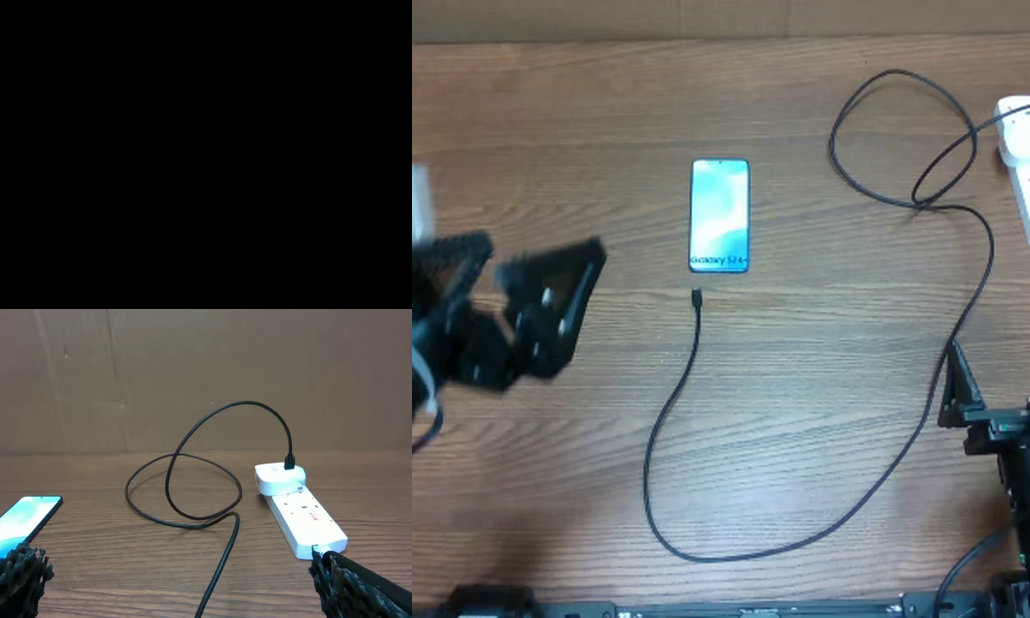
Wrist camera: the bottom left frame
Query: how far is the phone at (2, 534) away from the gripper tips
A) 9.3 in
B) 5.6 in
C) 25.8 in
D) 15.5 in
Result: D)
